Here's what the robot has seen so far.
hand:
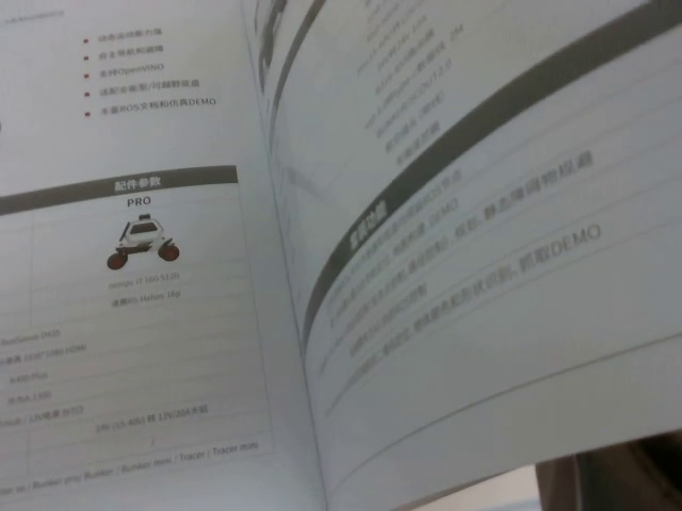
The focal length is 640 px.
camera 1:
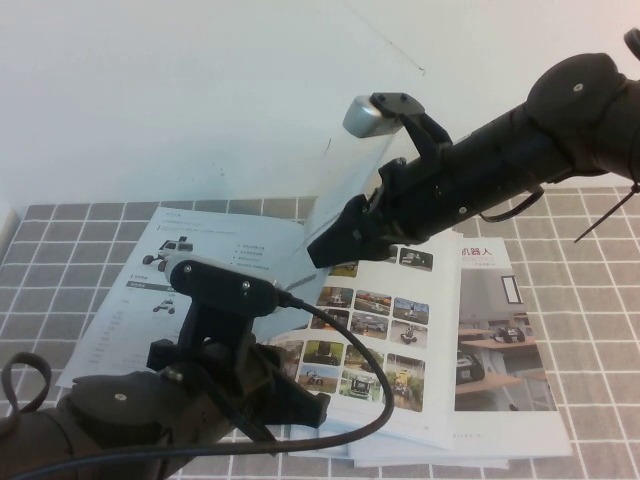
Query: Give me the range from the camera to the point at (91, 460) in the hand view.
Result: approx. 233 mm
